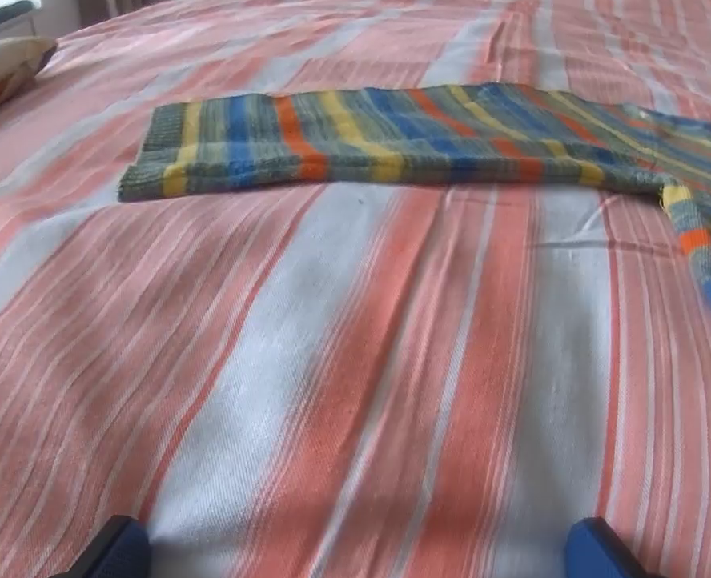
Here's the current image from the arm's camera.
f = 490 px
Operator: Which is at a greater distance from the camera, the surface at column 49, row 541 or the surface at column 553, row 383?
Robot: surface at column 553, row 383
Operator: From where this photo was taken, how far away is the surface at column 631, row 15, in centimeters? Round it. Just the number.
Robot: 103
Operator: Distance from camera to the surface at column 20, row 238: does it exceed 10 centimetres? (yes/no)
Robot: yes
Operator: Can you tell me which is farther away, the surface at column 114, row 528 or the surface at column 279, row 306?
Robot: surface at column 279, row 306
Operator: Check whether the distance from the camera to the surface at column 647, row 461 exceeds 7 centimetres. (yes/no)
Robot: yes
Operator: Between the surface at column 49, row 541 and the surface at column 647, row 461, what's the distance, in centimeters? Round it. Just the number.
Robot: 15
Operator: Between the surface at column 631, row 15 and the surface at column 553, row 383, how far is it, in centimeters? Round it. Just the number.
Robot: 137
